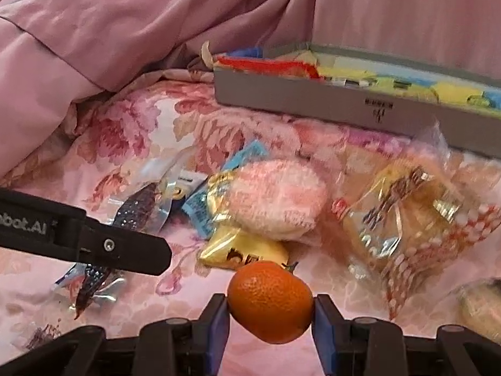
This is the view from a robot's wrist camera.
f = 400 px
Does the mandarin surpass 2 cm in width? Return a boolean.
true
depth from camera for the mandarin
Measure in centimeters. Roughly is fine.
13 cm
